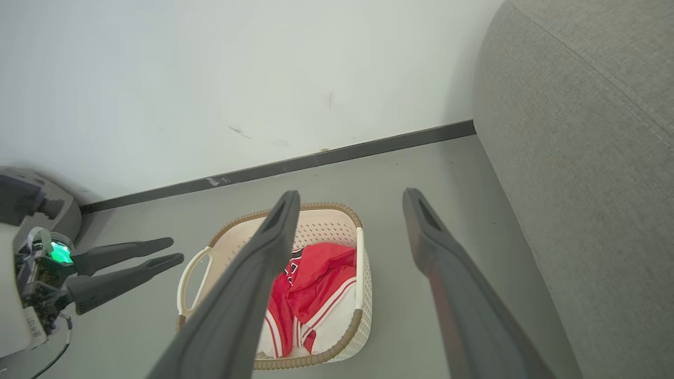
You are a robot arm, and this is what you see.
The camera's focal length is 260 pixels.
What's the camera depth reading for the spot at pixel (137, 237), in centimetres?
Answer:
About 77.8 centimeters.
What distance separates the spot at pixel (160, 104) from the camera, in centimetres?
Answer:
About 58.7 centimeters.
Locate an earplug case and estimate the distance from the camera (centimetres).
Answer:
Can't see any earplug case.
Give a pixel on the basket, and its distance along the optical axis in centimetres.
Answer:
(327, 208), 42.1 centimeters
